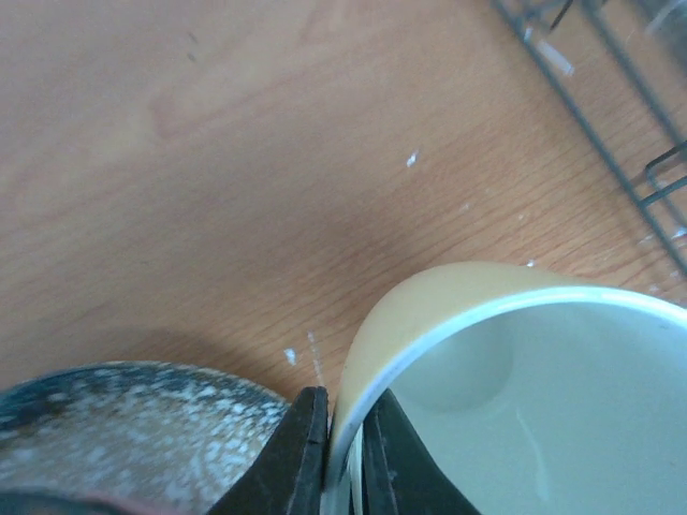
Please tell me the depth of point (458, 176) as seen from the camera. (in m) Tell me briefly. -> Point (458, 176) appears at a camera distance of 0.210 m.
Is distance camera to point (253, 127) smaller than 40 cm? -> yes
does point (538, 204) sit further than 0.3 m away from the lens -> no
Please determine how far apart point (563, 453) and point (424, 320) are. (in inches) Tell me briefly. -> distance from point (563, 453) to point (424, 320) is roughly 3.1 in
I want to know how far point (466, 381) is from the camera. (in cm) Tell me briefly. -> Point (466, 381) is at a depth of 16.6 cm.
